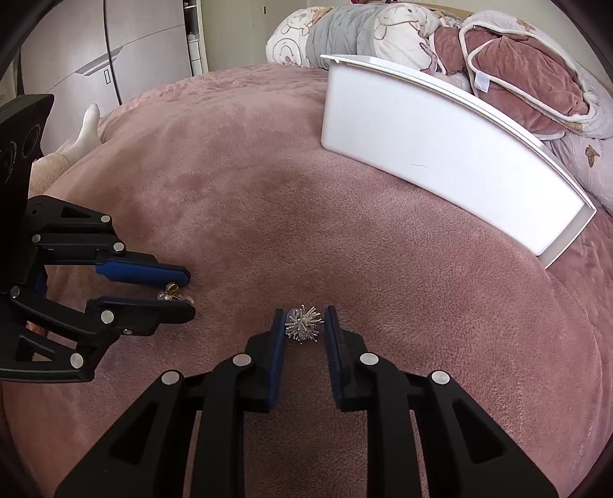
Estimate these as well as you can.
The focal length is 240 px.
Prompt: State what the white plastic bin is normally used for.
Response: Holding or storing things.

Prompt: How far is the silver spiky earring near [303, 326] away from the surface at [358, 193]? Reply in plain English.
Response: The estimated distance from the surface at [358, 193] to the silver spiky earring near [303, 326] is 121 mm.

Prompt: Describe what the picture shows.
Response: Black gripper jaws hold a small silver spiky object above a pinkish-brown blanket, with another gripper at the left, a white plastic bin, and bundled bedding behind.

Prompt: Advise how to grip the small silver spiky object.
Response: Gently, without bending its spikes.

